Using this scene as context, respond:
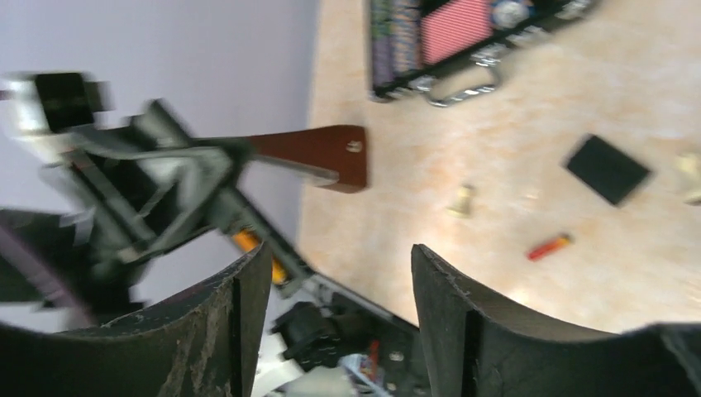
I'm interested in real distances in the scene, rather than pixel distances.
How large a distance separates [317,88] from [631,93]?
1.787 ft

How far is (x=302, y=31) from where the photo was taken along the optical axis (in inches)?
30.72

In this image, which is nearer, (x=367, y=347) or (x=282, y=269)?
(x=282, y=269)

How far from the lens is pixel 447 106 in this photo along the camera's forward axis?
1.542 feet

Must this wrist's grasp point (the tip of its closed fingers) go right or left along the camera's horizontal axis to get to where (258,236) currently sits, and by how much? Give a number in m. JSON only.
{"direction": "left", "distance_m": 0.054}

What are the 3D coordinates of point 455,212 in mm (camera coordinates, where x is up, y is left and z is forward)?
(-15, -128, 433)

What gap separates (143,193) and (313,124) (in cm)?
53.7

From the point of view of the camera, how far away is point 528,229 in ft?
1.246

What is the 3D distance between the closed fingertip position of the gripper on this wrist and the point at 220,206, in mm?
109

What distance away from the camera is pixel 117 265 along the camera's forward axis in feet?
0.922

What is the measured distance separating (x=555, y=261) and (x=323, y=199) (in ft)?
1.443

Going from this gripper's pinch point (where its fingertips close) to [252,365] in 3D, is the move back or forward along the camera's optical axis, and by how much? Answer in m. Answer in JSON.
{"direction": "back", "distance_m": 0.032}

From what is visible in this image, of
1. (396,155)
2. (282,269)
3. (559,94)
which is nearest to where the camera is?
(282,269)

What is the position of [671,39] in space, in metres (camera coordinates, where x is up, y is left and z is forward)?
(0.133, -0.264, 0.291)

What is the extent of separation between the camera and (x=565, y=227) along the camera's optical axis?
1.149 feet

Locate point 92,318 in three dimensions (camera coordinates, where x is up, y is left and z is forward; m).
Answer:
(-0.091, 0.200, 0.275)

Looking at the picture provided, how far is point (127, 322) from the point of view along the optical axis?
0.072 m

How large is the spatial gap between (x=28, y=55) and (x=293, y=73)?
441 millimetres

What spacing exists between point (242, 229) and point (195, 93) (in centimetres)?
54.2

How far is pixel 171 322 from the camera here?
0.071 metres

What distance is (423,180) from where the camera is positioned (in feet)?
1.641

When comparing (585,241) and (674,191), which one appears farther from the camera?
(585,241)

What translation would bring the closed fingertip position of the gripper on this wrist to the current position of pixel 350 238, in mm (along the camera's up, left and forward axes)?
(-46, -3, 484)

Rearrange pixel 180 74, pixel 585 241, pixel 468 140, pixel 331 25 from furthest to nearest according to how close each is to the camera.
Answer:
pixel 331 25 > pixel 180 74 > pixel 468 140 > pixel 585 241

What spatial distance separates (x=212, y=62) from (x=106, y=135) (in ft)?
1.662

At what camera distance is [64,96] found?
248 millimetres

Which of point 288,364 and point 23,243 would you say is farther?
point 288,364
